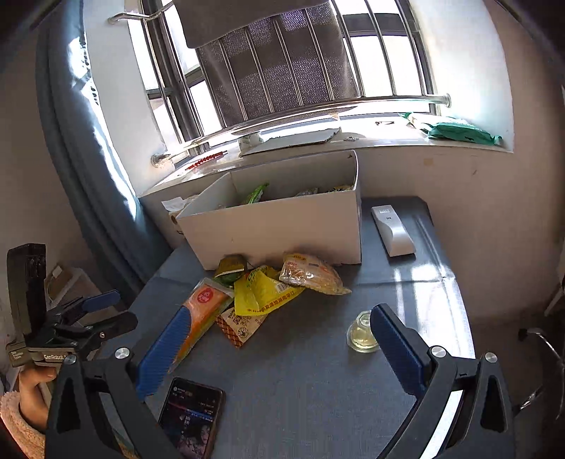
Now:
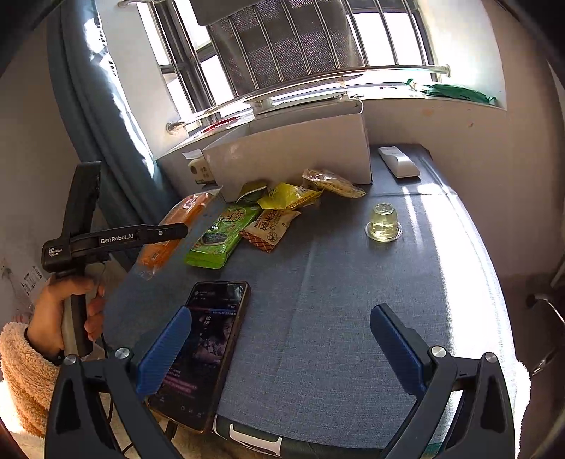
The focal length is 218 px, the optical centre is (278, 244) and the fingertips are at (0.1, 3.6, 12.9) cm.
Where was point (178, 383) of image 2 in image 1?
out of view
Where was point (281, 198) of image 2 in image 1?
[258, 292]
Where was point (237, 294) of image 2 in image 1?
[213, 402]
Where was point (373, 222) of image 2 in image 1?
[355, 329]
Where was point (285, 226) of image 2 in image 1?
[258, 322]
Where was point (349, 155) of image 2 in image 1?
[337, 236]
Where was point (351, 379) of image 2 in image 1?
out of view
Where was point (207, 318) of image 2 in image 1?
[187, 418]
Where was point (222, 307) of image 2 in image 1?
[200, 411]
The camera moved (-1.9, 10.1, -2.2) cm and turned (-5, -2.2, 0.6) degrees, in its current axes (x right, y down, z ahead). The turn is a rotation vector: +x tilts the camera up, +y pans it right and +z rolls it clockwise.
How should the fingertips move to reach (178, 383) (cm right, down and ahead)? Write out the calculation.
Match in image 1: out of view, so can't triangulate
Depth ≈ 15.8 cm
Right of the camera ≈ -9.4 cm
Down from the camera ≈ 13.1 cm
Offset = (right, down, depth) − fingertips = (-9.4, 13.1, 15.8) − (0.1, 3.6, 12.9) = (-9.5, 9.5, 2.9) cm
Would closing now pinch that exact spot? no
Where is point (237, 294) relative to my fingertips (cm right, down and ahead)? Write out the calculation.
Match in image 1: (213, 402)
Lens distortion: too large to triangulate
Depth ≈ 22.1 cm
Right of the camera ≈ -4.3 cm
Down from the camera ≈ 5.3 cm
Offset = (right, down, depth) − fingertips = (-4.3, 5.3, 22.1) − (0.1, 3.6, 12.9) = (-4.4, 1.7, 9.2) cm
Would closing now pinch that exact spot? no
